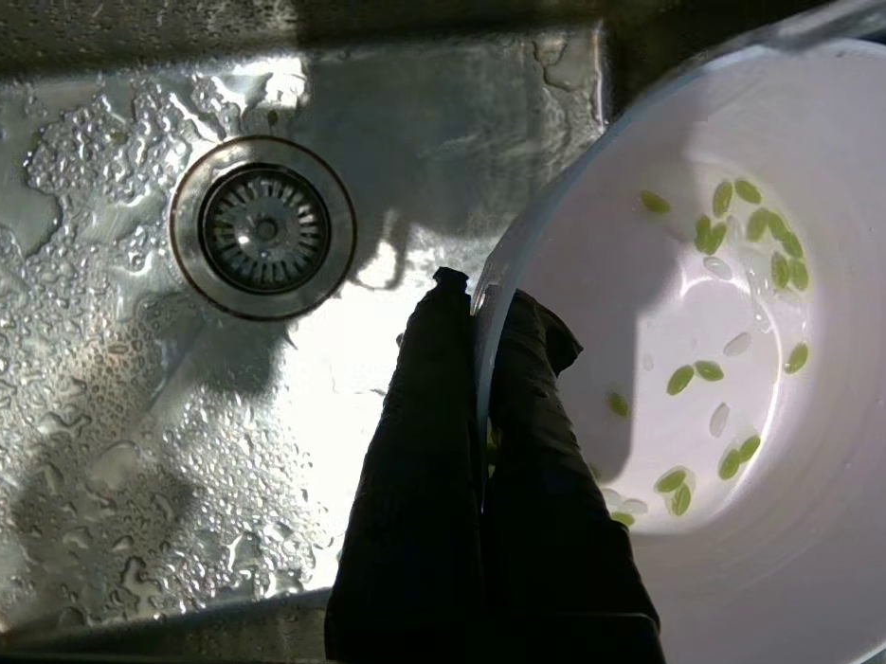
[INFO] the round drain seen at (263, 214) span across: 11 cm
[INFO] the round drain seen at (263, 214) distance from lens: 38 cm
